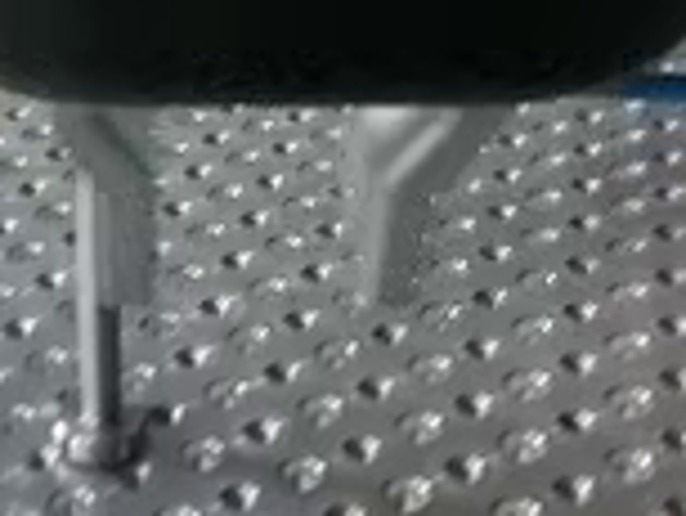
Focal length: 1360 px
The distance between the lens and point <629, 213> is 0.363 metres.
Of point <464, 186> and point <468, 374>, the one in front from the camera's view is point <468, 374>.
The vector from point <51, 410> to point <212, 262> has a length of 0.066 metres.
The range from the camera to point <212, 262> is 0.328 metres.
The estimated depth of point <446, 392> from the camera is 0.292 metres.
